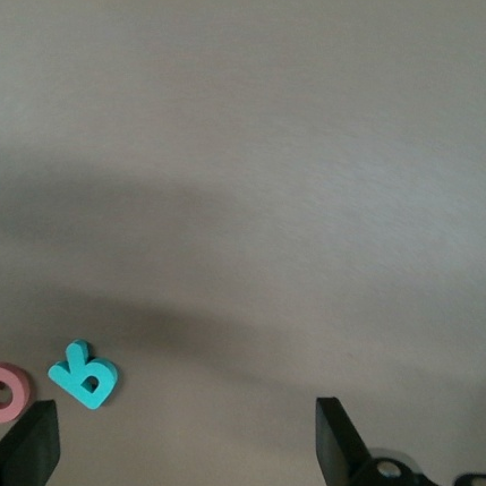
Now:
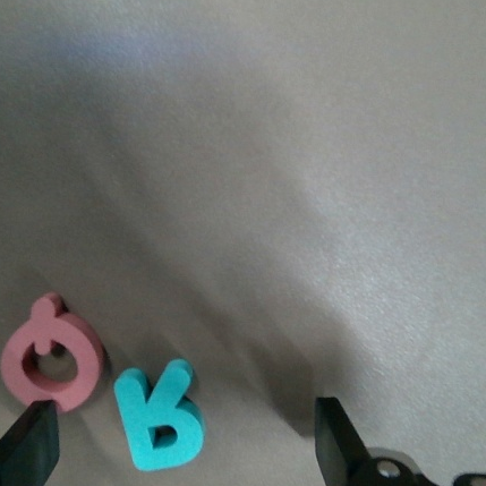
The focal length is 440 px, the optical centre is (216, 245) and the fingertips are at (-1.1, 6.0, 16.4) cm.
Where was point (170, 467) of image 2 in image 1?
[107, 396]
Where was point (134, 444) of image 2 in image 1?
[81, 398]
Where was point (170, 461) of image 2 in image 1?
[104, 393]
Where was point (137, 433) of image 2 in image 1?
[77, 391]
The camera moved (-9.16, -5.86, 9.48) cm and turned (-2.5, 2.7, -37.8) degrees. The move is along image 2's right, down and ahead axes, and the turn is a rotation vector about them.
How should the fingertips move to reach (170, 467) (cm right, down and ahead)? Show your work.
Same point in image 1: (107, 396)
Lens distortion: small
Without the rotation = (107, 396) rotated by (2.5, -2.7, 37.8) degrees = (23, 273)
Shift in y = 273 - 467 = -194 px
Pixels from centre = 273 - 245 = 28 px
Depth = (focal length * move down - pixels from centre * move ahead) / shift = (440 * (-5.86) - 28 * 9.48) / (-194) = (-2578.4 - 265.44) / (-194) = -2843.84 / (-194) = 14.7 cm
Right of the camera = (x - centre x) * depth / focal length = (170 - 216) * 14.7 / 440 = -1.5 cm
Down from the camera = (y - centre y) * depth / focal length = (467 - 245) * 14.7 / 440 = 7.4 cm
From the fingertips = (right, down, depth) - fingertips = (-1.5, 7.4, 14.7) - (-1.1, 6.0, 16.4) = (-0.4, 1.4, -1.7) cm
Between the fingers? maybe
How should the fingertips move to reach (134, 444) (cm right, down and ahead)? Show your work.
Same point in image 1: (81, 398)
Lens distortion: small
Without the rotation = (81, 398) rotated by (2.5, -2.7, 37.8) degrees = (0, 259)
Shift in y = 259 - 444 = -185 px
Pixels from centre = 259 - 245 = 14 px
Depth = (focal length * move down - pixels from centre * move ahead) / shift = (440 * (-5.86) - 14 * 9.48) / (-185) = (-2578.4 - 132.72) / (-185) = -2711.12 / (-185) = 14.7 cm
Right of the camera = (x - centre x) * depth / focal length = (134 - 216) * 14.7 / 440 = -2.7 cm
Down from the camera = (y - centre y) * depth / focal length = (444 - 245) * 14.7 / 440 = 6.6 cm
From the fingertips = (right, down, depth) - fingertips = (-2.7, 6.6, 14.7) - (-1.1, 6.0, 16.4) = (-1.6, 0.6, -1.7) cm
Between the fingers? yes
